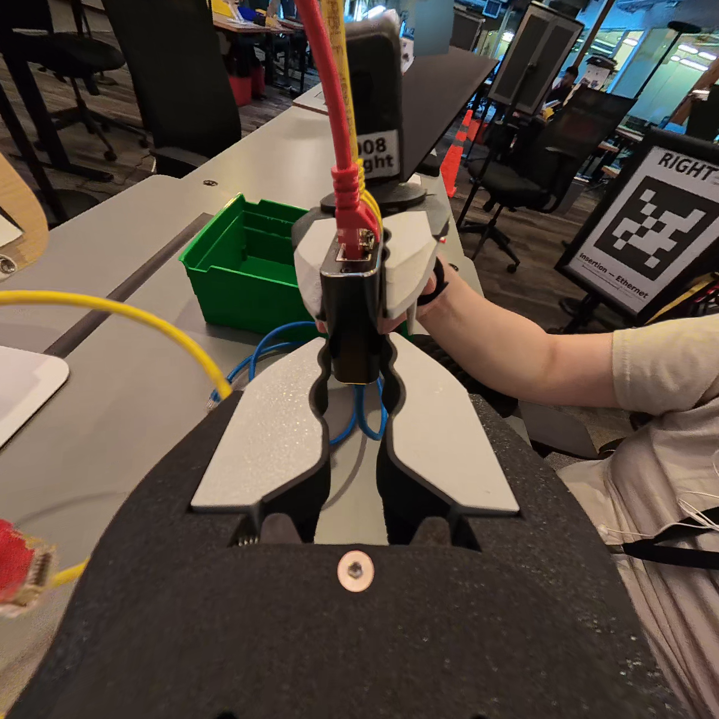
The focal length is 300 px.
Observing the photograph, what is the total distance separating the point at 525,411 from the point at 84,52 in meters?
3.132

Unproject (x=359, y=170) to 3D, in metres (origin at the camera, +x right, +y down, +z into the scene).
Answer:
(0.000, -0.059, 0.094)

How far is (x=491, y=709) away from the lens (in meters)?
0.037

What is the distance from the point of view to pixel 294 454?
74 millimetres

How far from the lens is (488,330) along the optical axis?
14.82 inches

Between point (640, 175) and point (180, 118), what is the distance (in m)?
1.408

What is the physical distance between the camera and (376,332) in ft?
0.402

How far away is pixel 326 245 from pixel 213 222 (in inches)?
12.99

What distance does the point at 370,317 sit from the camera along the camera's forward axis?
0.116m

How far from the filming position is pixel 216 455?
7.3 centimetres

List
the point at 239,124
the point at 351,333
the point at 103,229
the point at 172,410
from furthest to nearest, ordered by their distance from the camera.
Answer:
the point at 239,124, the point at 103,229, the point at 172,410, the point at 351,333

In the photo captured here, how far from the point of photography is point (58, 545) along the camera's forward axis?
0.234 metres

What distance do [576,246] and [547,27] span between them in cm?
124.4

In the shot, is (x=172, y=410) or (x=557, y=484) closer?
(x=557, y=484)

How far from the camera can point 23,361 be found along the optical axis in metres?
0.320

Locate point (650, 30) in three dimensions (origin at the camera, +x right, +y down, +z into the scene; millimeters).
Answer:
(4317, -4878, 4473)

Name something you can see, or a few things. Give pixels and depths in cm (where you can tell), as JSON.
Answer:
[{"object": "red cord", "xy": [327, 97]}, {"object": "red plug", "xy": [21, 560], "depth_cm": 9.2}]

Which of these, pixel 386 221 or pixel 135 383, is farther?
pixel 135 383
